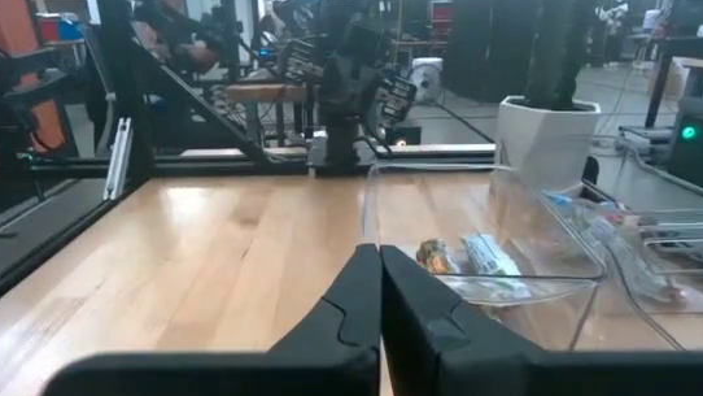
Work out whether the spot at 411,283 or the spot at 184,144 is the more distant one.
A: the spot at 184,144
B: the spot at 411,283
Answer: A
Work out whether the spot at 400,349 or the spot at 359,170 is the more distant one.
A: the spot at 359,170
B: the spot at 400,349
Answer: A
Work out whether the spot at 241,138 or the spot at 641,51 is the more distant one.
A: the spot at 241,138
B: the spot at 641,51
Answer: B
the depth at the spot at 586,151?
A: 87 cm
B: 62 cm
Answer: B
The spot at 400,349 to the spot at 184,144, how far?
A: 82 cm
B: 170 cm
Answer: A
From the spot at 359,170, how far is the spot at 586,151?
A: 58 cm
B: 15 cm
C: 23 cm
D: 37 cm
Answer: D
